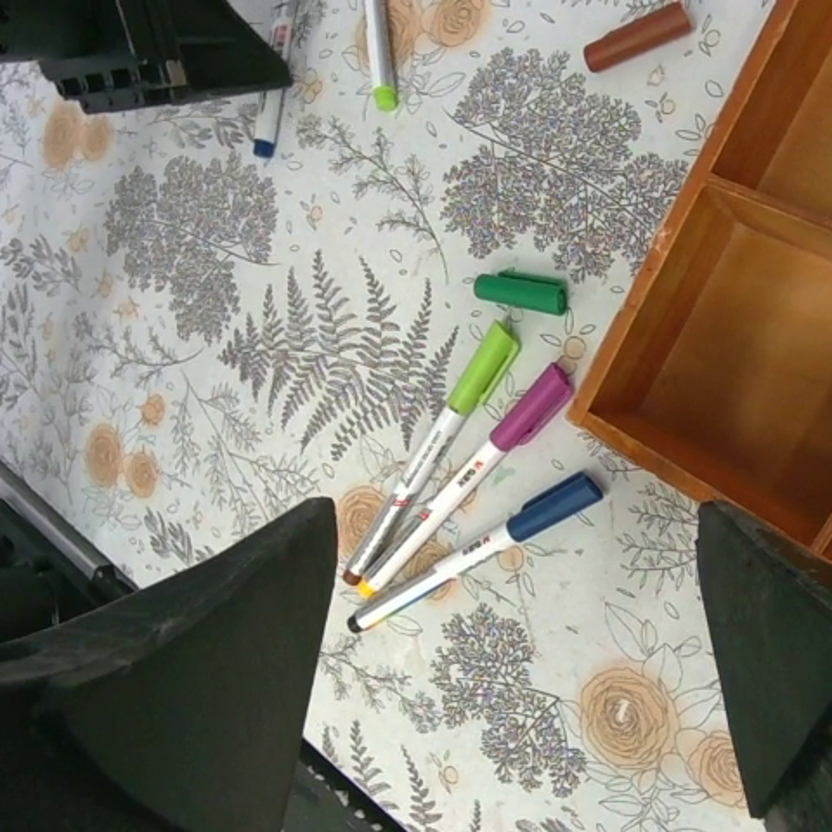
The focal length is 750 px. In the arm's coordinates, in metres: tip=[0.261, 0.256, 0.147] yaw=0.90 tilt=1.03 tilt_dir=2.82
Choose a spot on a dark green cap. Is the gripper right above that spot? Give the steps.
Dark green cap: at (536, 293)
Spot straight below the gripper: (676, 493)
Error right in the picture ≈ -0.069 m
Error up in the picture ≈ 0.078 m
Picture right, in the arm's axes = (cos(yaw), sin(yaw)) = (cos(0.90), sin(0.90)) = (0.622, 0.783)
Picture up, in the arm's axes = (-sin(yaw), cos(yaw)) = (-0.783, 0.622)
Move = error right × picture right + error up × picture up = -0.069 × (0.622, 0.783) + 0.078 × (-0.783, 0.622) = (-0.104, -0.006) m
Target = tip + move = (0.261, 0.256) + (-0.104, -0.006) = (0.157, 0.250) m
Distance to move = √((-0.104)² + (-0.006)²) = 0.104 m
Lined up (within 0.02 m)? 0.104 ≥ 0.02, so no
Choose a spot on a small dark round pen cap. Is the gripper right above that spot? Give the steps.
Small dark round pen cap: at (649, 39)
Spot straight below the gripper: (676, 493)
Error right in the picture ≈ -0.021 m
Error up in the picture ≈ 0.171 m
Picture right, in the arm's axes = (cos(yaw), sin(yaw)) = (cos(0.90), sin(0.90)) = (0.622, 0.783)
Picture up, in the arm's axes = (-sin(yaw), cos(yaw)) = (-0.783, 0.622)
Move = error right × picture right + error up × picture up = -0.021 × (0.622, 0.783) + 0.171 × (-0.783, 0.622) = (-0.147, 0.090) m
Target = tip + move = (0.261, 0.256) + (-0.147, 0.090) = (0.114, 0.346) m
Distance to move = √((-0.147)² + 0.090²) = 0.172 m
Lined up (within 0.02 m)? 0.172 ≥ 0.02, so no
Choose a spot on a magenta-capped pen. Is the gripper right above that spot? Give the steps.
Magenta-capped pen: at (520, 423)
Spot straight below the gripper: (676, 493)
Error right in the picture ≈ -0.077 m
Error up in the picture ≈ 0.026 m
Picture right, in the arm's axes = (cos(yaw), sin(yaw)) = (cos(0.90), sin(0.90)) = (0.622, 0.783)
Picture up, in the arm's axes = (-sin(yaw), cos(yaw)) = (-0.783, 0.622)
Move = error right × picture right + error up × picture up = -0.077 × (0.622, 0.783) + 0.026 × (-0.783, 0.622) = (-0.068, -0.044) m
Target = tip + move = (0.261, 0.256) + (-0.068, -0.044) = (0.193, 0.212) m
Distance to move = √((-0.068)² + (-0.044)²) = 0.081 m
Lined up (within 0.02 m)? 0.081 ≥ 0.02, so no
